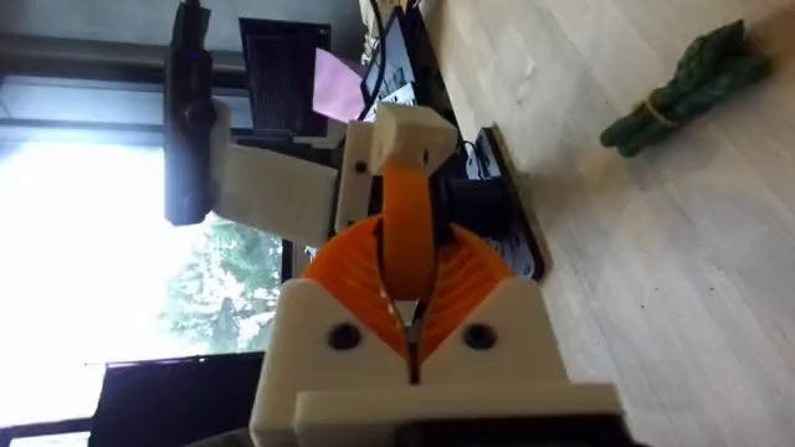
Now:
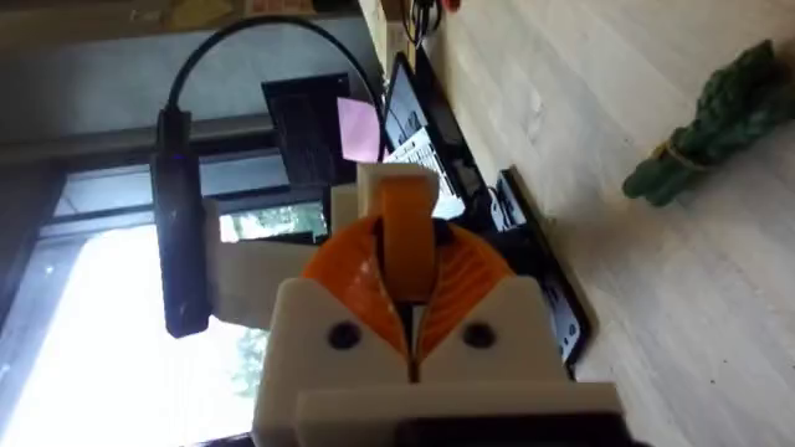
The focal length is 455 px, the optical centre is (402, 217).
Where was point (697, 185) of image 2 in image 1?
[661, 142]
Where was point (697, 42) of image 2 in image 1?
[685, 20]
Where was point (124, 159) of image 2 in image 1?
[73, 72]
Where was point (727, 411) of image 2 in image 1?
[649, 330]
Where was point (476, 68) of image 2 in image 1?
[475, 30]
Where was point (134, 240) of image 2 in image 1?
[74, 160]
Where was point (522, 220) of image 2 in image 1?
[496, 173]
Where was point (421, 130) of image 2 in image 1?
[406, 86]
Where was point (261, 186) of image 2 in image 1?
hidden
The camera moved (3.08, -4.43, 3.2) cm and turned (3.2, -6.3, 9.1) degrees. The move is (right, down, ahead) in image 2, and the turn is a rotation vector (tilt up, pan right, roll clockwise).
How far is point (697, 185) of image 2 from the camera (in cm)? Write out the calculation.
Match in image 1: (661, 142)
Lens distortion: small
With the camera's turn undone = (661, 142) rotated by (-3.2, 6.3, -9.1) degrees = (714, 117)
Disparity in y = 117 - 185 = -68 px
Pixels from centre = 117 - 217 = -100 px
Depth = (focal length * move down - pixels from centre * move ahead) / disparity = (455 * (-4.43) - (-100) * 3.2) / (-68) = (-2015.65 - (-320)) / (-68) = -1695.65 / (-68) = 24.9 cm
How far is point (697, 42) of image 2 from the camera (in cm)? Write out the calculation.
Match in image 1: (685, 20)
Lens distortion: small
With the camera's turn undone = (685, 20) rotated by (-3.2, 6.3, -9.1) degrees = (715, -12)
Disparity in y = -12 - 42 = -54 px
Pixels from centre = -12 - 217 = -229 px
Depth = (focal length * move down - pixels from centre * move ahead) / disparity = (455 * (-4.43) - (-229) * 3.2) / (-54) = (-2015.65 - (-732.8)) / (-54) = -1282.85 / (-54) = 23.8 cm
